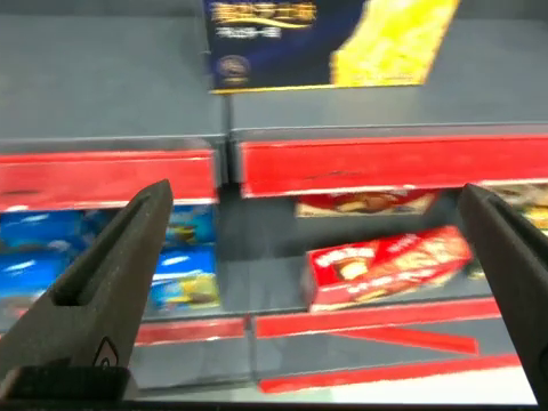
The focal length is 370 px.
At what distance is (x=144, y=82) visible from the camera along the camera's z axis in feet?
0.977

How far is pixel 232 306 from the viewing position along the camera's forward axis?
571 millimetres

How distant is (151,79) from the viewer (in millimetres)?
300

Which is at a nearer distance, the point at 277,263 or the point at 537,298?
the point at 537,298

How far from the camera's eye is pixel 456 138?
245mm

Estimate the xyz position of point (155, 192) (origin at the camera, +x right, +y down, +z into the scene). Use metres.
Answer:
(-0.035, -0.004, 0.112)

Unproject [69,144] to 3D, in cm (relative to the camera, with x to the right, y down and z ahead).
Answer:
(-12.8, -3.8, 23.8)

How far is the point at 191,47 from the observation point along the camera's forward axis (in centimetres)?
32.4

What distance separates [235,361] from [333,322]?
38.1cm

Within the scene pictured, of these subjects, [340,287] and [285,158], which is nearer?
[285,158]

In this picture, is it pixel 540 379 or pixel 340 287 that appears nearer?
pixel 540 379

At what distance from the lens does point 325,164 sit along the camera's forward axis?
244 mm

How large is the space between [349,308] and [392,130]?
391mm

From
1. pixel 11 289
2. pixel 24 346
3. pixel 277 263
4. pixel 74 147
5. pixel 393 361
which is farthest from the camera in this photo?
pixel 393 361

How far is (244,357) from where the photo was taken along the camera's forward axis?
2.838 ft

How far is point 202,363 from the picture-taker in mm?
858

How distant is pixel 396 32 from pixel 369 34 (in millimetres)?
18

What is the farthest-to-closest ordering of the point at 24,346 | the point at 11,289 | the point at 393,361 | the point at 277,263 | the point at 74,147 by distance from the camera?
the point at 393,361 > the point at 277,263 > the point at 11,289 > the point at 74,147 > the point at 24,346

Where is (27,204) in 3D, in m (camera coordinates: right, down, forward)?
(-0.157, 0.000, 0.243)

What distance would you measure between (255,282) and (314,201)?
0.164 meters

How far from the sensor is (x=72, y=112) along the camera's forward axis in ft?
0.910

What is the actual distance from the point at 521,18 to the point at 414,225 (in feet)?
1.264

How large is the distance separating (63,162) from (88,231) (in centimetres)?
33.2
